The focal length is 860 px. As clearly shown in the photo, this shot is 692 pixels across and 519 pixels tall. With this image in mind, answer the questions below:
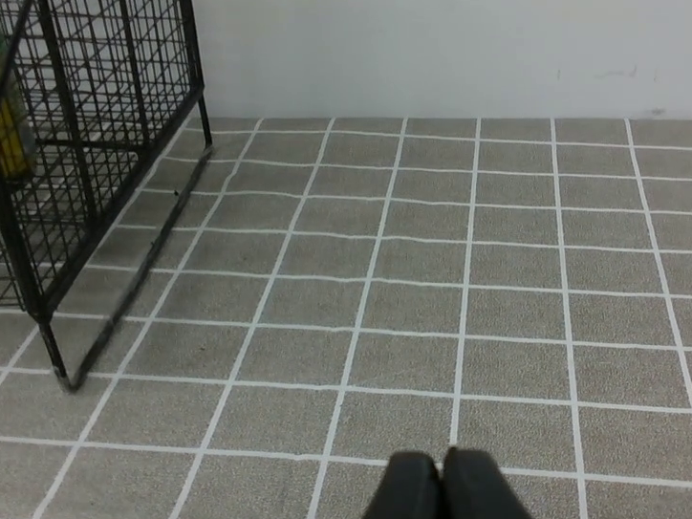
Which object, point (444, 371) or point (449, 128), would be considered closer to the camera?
point (444, 371)

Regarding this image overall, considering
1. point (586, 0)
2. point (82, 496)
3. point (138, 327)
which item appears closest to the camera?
point (82, 496)

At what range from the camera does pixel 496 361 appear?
387 millimetres

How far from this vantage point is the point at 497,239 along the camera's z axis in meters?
0.470

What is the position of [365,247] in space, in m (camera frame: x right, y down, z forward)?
(0.011, -0.007, 0.471)

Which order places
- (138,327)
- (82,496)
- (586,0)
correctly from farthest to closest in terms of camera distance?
(586,0)
(138,327)
(82,496)

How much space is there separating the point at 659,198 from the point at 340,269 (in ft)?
0.635

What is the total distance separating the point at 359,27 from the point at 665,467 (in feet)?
1.139

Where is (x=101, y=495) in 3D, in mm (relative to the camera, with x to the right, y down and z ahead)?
(-93, 91, 338)

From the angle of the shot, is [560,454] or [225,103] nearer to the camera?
[560,454]

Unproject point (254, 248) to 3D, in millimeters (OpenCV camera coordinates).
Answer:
(-49, -6, 478)

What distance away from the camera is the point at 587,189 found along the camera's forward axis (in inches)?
19.99

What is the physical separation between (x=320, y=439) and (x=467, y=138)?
0.279m

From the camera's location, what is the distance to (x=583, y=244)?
460mm

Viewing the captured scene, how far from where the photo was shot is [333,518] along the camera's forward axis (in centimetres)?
32.0

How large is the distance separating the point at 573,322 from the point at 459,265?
72 millimetres

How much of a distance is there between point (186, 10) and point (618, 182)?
0.905 ft

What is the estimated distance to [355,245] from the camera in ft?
1.552

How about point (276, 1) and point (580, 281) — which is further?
point (276, 1)

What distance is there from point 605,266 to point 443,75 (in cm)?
19.5

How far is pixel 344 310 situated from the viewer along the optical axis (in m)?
0.426

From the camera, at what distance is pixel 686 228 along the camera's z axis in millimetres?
467

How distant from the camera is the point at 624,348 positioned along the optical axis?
389 millimetres
